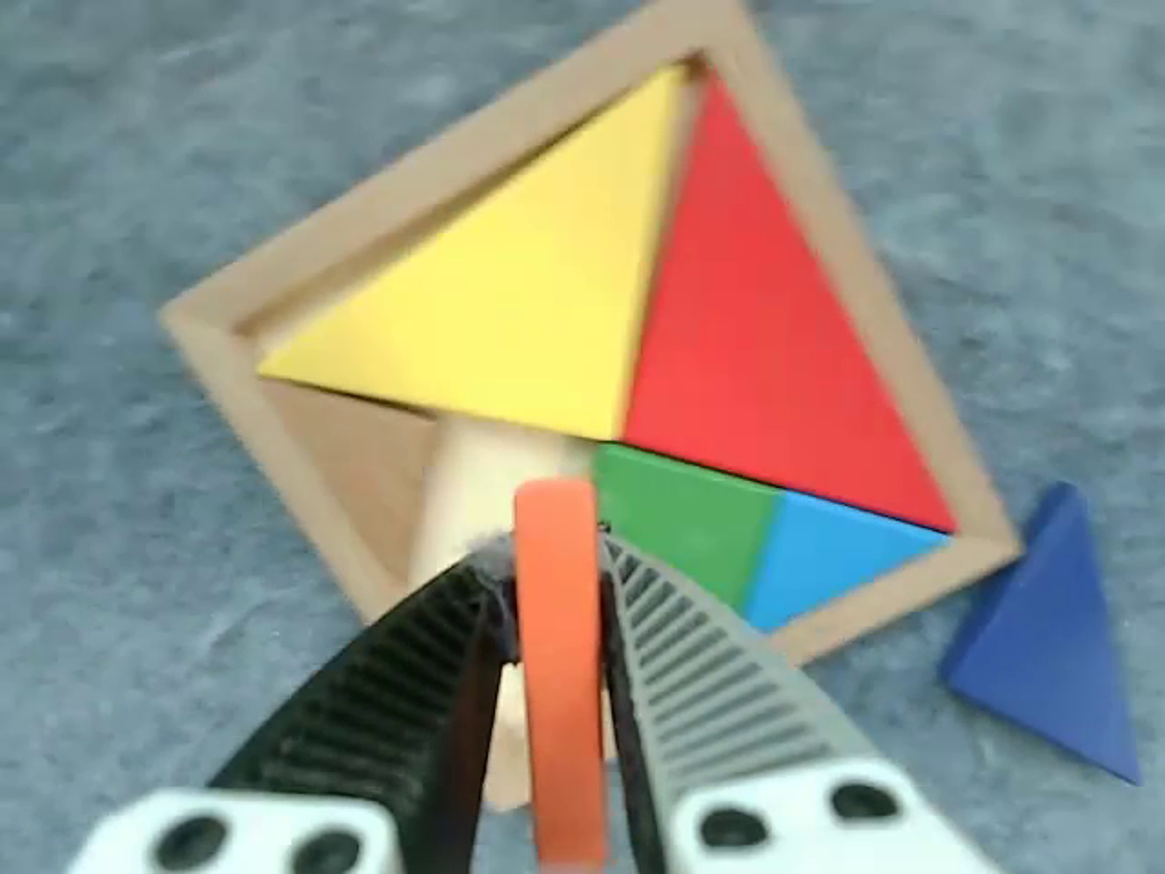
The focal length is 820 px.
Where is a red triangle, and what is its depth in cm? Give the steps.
Pixel: (758, 383)
Edges: (629, 412), (836, 302)
Apparent size = sqrt((836 - 629)^2 + (412 - 302)^2) = 234 px
Real size: about 4.3 cm
Depth = focal length * real size / apparent size = 820 * 4.3 / 234 = 15.1 cm
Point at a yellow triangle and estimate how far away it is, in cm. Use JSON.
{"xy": [506, 319], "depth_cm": 15.1}
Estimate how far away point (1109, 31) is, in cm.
14.9
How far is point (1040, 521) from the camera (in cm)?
16.2
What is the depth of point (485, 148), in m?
0.146
